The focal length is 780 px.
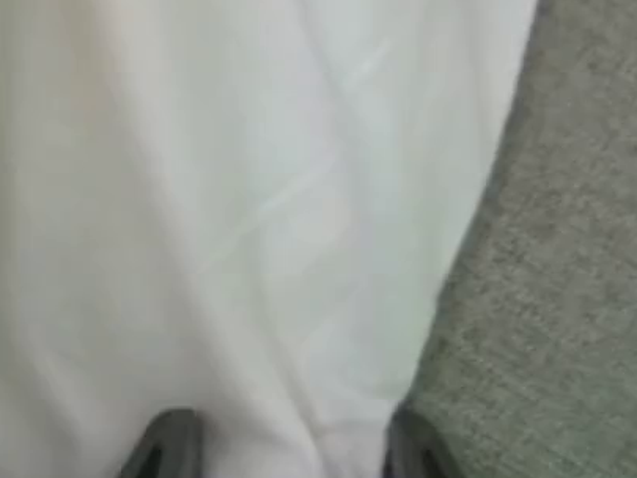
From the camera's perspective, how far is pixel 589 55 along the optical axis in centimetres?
10.7

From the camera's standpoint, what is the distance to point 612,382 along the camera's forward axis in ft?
0.324

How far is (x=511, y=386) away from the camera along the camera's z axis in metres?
0.099

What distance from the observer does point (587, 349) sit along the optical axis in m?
0.100

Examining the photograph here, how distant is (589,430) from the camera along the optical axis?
0.321ft

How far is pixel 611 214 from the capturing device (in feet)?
0.337

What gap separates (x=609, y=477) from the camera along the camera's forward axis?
0.318 feet
